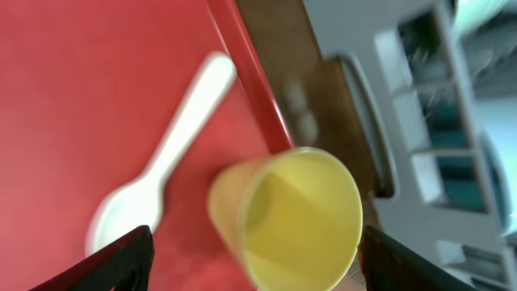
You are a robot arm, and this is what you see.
from the fingertips, is the white spoon under 4 cm away
Return a boolean. Answer: False
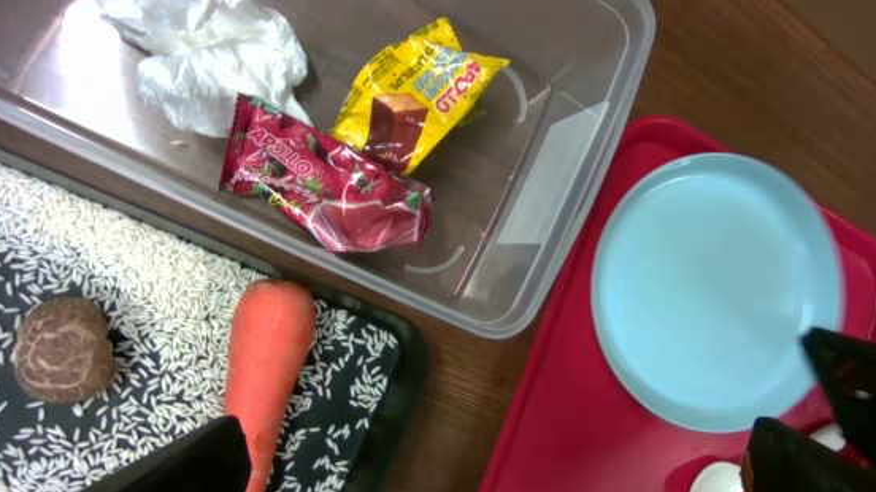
from the fingertips, is the red wrapper at x=361, y=205 under 30 cm away
Return a boolean. Answer: True
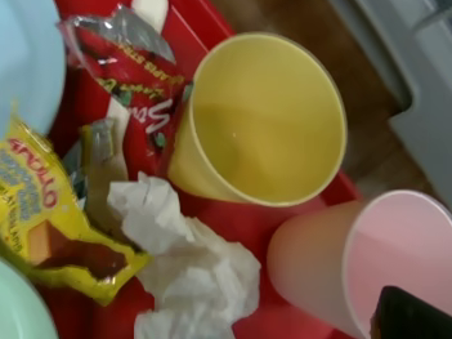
from the fingertips, is the yellow wrapper under 20 cm away
Return a boolean. Answer: True
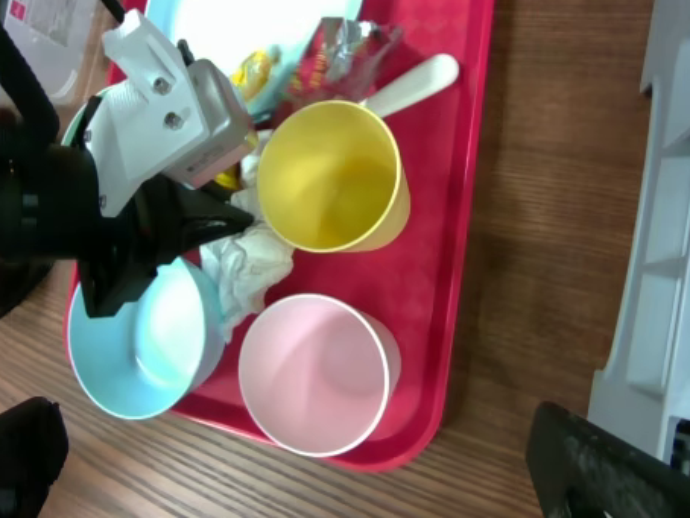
from the fingertips, is the yellow cup at x=335, y=198 under 50 cm away
Return a boolean. Answer: True
